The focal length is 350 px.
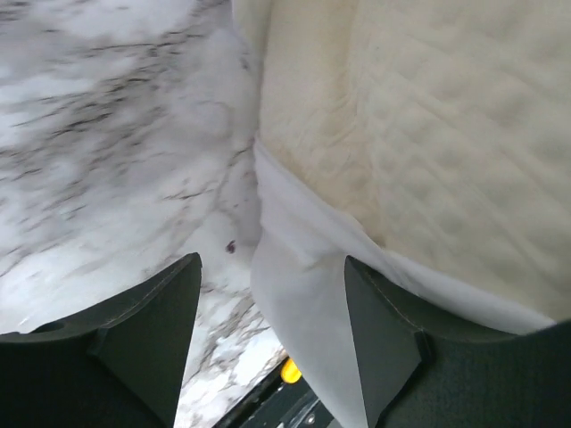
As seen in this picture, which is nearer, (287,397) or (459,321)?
(459,321)

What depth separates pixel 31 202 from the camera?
16.4 centimetres

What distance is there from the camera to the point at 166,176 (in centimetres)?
20.4

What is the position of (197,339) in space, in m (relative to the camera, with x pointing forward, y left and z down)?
(0.253, 0.066, 0.088)

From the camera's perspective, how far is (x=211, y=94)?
20.8 cm

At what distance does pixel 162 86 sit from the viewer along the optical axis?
18.8 cm

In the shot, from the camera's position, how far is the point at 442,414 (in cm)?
6.2

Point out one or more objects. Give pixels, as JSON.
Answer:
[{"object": "pillow", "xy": [428, 134]}]

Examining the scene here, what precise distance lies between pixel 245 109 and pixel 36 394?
0.197 meters

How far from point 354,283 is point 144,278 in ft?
0.463

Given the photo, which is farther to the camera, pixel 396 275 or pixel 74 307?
pixel 74 307

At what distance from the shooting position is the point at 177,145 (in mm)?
203

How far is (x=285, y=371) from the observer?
0.321 metres

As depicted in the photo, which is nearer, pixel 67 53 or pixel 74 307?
pixel 67 53

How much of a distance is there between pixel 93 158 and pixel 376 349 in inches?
6.34

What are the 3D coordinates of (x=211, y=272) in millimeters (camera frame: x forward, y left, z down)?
(244, 54, 38)

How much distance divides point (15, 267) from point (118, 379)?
132 mm

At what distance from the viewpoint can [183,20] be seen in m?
0.185
